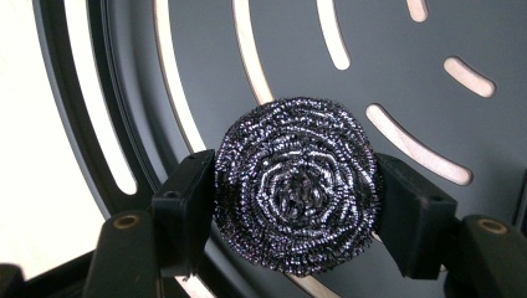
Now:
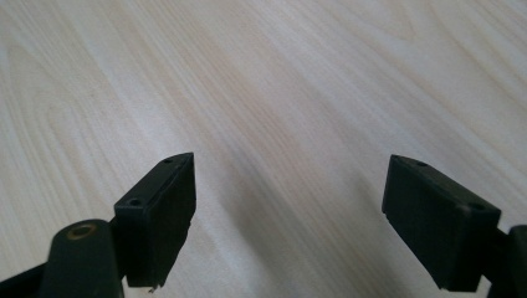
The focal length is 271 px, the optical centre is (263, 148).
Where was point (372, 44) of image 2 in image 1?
out of view
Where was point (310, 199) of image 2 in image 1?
out of view
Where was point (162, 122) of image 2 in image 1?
out of view
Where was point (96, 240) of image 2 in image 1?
on the gripper
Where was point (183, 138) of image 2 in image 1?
out of view
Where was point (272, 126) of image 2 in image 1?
out of view
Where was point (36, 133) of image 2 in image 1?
out of view
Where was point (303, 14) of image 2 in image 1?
out of view
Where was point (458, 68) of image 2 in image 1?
out of view
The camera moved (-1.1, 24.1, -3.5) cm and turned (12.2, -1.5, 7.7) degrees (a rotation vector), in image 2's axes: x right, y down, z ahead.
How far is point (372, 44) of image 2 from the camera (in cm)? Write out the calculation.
In image 1: out of view, so can't triangulate
Estimated depth ≈ 13.1 cm
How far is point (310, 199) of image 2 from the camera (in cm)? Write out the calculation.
In image 1: out of view, so can't triangulate
Estimated depth ≈ 12.2 cm
